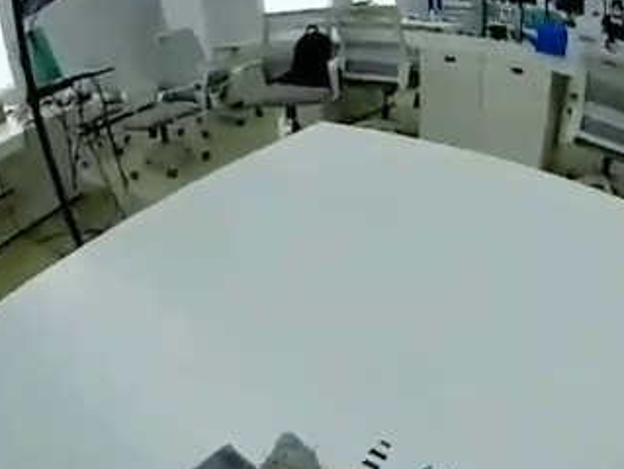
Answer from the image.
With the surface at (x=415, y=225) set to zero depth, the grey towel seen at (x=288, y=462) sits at -0.4 m.
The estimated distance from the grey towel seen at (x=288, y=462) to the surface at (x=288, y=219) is 0.4 m.
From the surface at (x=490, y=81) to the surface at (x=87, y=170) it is 2.9 m.
